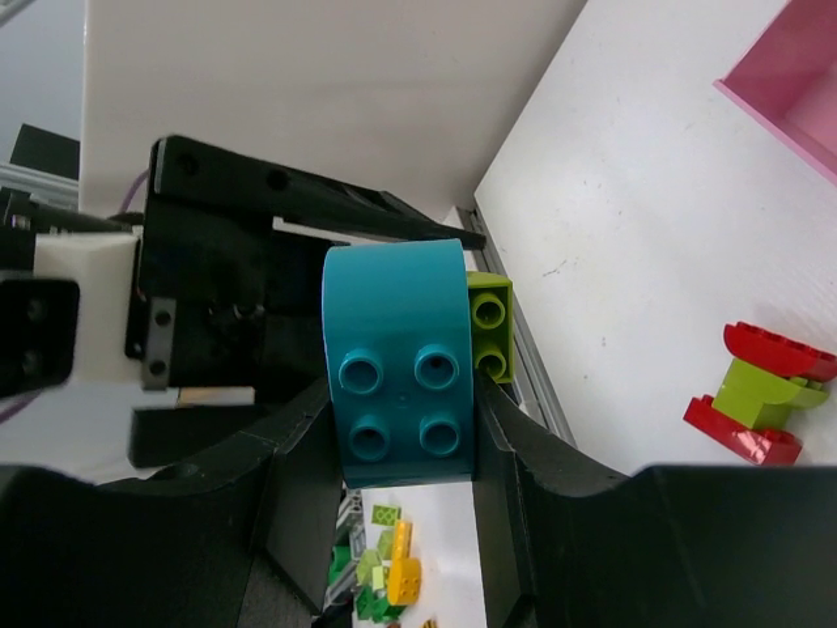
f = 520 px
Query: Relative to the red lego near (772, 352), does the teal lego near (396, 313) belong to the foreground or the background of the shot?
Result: The foreground
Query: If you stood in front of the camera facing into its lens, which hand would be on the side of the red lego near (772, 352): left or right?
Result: Left
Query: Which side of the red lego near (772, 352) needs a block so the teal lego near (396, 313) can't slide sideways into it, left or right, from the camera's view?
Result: Left
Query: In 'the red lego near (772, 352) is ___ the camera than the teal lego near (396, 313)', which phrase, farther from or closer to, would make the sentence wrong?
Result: Closer to
